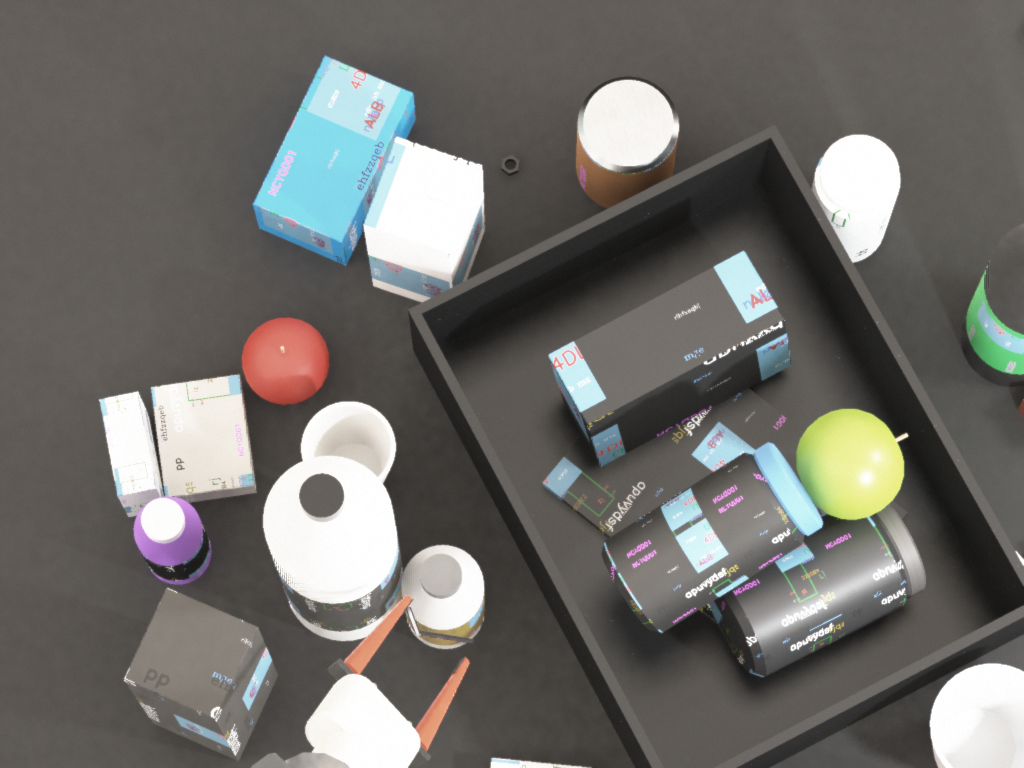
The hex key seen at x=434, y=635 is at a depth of 2.53 m.
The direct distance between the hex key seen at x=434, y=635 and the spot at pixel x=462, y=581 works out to 0.09 m.
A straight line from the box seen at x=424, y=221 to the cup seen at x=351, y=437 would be 0.20 m long.
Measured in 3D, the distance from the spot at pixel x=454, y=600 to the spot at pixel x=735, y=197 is 0.41 m.
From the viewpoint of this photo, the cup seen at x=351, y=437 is 2.75 m away.
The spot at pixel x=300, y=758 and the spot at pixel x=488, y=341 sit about 0.54 m from each other.
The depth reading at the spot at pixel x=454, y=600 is 2.62 m.
